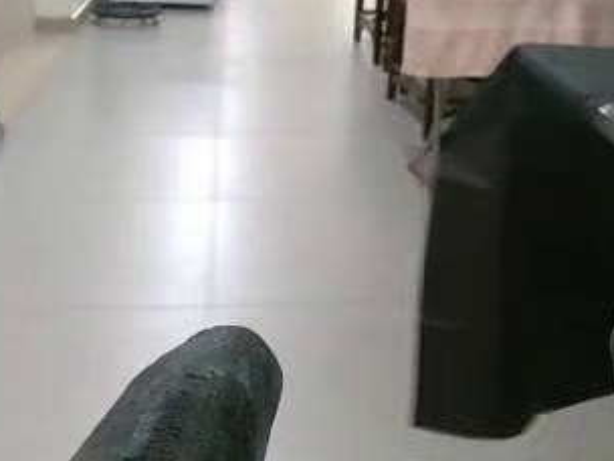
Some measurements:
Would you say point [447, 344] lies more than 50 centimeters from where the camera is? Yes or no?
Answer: Yes
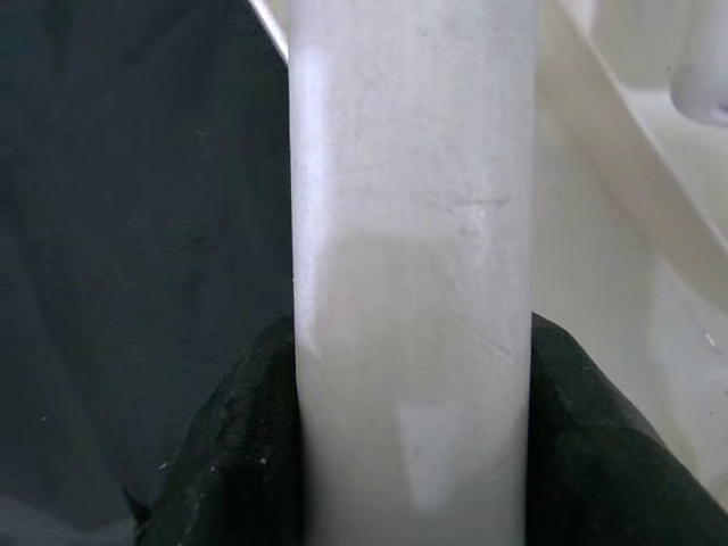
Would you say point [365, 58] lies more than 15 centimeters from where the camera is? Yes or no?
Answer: No
